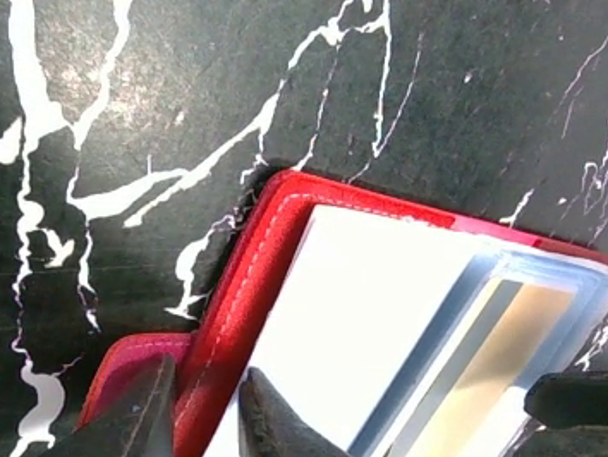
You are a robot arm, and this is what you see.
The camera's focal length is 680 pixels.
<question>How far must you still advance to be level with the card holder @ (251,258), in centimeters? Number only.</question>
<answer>1.3</answer>
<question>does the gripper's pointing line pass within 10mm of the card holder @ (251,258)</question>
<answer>no</answer>
